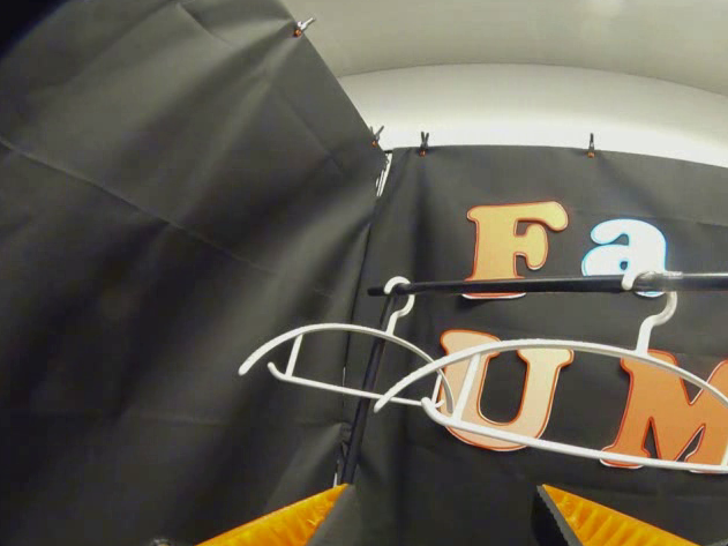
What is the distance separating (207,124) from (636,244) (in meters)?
0.978

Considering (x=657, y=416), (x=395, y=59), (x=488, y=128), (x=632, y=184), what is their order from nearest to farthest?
(x=657, y=416) < (x=632, y=184) < (x=488, y=128) < (x=395, y=59)

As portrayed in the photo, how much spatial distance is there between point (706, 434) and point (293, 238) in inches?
42.20

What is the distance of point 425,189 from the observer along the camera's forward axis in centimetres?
107.3

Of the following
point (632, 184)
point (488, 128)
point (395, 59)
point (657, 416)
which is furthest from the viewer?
point (395, 59)

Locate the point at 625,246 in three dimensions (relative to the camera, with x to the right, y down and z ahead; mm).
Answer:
(615, -91, 719)

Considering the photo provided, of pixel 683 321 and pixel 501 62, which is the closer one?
pixel 683 321

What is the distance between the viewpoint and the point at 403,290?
499mm

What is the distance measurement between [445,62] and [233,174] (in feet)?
6.196

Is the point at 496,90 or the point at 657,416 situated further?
the point at 496,90

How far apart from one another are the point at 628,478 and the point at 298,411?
788 millimetres

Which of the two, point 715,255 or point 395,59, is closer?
point 715,255

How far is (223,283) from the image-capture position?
0.679 meters

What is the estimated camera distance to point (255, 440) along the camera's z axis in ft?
2.309

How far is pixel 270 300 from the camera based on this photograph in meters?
0.782

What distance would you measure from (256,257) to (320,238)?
0.708 feet

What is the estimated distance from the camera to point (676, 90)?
1.218 metres

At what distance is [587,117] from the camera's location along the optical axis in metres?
1.388

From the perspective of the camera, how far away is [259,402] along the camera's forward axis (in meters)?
0.730

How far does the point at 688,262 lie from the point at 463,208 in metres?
0.621

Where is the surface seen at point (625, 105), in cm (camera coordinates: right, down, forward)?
(120.9, -102.1, 132.1)

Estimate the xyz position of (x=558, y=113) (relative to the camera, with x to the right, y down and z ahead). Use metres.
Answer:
(0.878, -0.922, 1.463)

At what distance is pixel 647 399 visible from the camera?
0.560m
